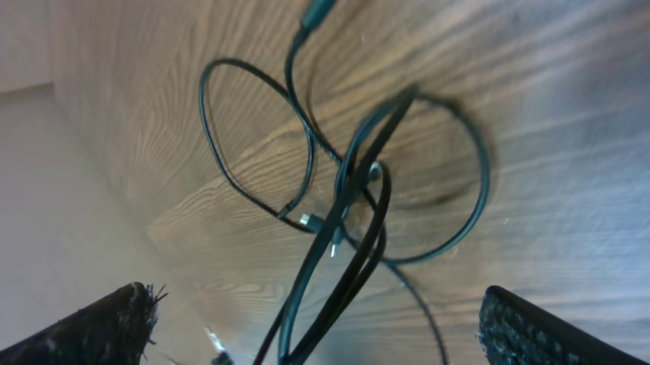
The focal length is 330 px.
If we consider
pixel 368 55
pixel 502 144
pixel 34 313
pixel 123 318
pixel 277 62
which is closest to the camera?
pixel 123 318

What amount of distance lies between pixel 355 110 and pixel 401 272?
0.135m

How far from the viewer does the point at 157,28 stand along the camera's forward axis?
333mm

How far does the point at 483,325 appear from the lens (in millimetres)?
95

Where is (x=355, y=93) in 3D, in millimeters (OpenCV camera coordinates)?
(22, -57, 213)

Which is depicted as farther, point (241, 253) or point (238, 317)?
point (238, 317)

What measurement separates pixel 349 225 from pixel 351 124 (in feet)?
0.303

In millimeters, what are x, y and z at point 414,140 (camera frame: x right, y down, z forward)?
(57, -25, 201)

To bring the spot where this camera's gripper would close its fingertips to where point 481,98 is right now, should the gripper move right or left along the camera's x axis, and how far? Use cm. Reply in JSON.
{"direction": "right", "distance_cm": 8.1}

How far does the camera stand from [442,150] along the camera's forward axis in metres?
0.192

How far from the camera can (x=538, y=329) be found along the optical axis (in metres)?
0.072

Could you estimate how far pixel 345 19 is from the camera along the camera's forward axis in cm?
19.4

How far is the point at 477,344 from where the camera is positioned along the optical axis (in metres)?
0.246

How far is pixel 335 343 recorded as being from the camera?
0.402m

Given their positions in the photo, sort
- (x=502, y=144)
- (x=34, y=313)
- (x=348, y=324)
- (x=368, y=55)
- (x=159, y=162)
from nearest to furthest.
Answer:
(x=502, y=144) → (x=368, y=55) → (x=348, y=324) → (x=159, y=162) → (x=34, y=313)

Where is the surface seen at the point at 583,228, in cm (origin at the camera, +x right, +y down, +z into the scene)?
(13.0, 2.4, 16.2)

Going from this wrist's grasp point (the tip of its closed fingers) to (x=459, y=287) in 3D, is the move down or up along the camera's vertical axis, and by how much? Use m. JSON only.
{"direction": "down", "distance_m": 0.041}

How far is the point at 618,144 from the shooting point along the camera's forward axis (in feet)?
0.454

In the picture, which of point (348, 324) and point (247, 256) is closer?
point (348, 324)

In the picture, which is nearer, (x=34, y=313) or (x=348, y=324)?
(x=348, y=324)

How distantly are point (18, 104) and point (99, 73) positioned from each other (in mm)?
408

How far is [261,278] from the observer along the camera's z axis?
0.456 meters

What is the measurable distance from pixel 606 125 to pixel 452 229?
0.100 metres

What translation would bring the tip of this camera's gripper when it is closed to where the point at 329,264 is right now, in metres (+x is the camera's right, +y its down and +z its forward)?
(0.008, 0.048, 0.232)

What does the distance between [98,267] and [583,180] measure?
0.906 m

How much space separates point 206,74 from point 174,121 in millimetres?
119

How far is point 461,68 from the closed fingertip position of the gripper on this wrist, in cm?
13.5
